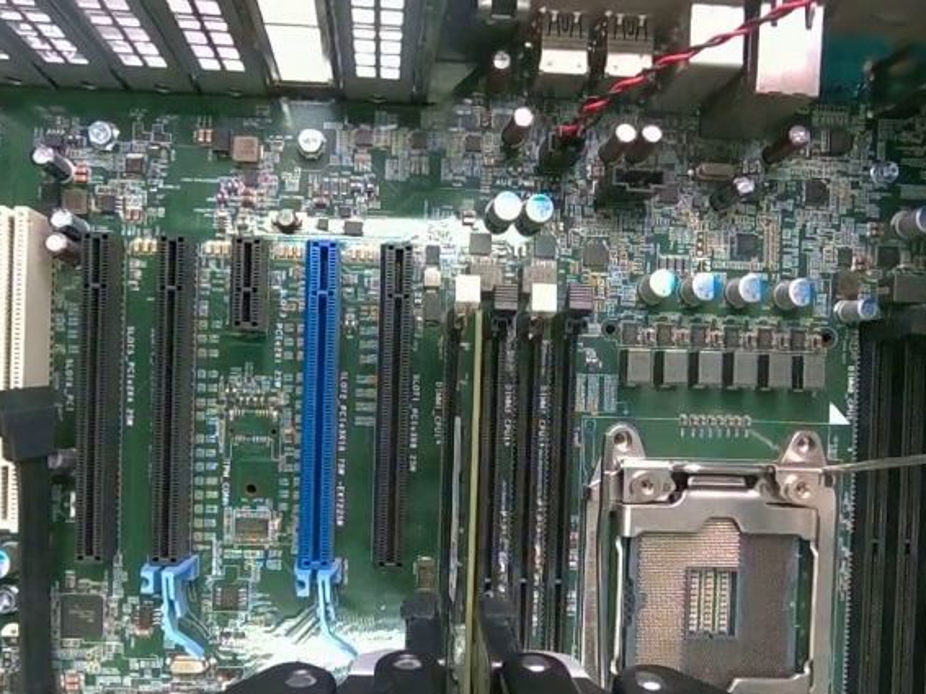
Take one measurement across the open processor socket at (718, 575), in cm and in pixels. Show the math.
Physical span ≈ 7.5 cm
Edges: (587, 571), (833, 580)
Span in pixels = √((833 − 587)² + (580 − 571)²) = 246 px
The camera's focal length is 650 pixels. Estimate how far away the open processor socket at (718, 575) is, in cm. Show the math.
Distance from the camera = focal length × physical span / span in pixels = 650 × 7.5 / 246 = 19.8 cm
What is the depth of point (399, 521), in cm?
18.2
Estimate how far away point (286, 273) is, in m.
0.184
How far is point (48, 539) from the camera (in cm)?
17.1
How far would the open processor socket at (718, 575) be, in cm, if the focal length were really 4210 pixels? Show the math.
Distance from the camera = focal length × physical span / span in pixels = 4210 × 7.5 / 246 = 128.4 cm
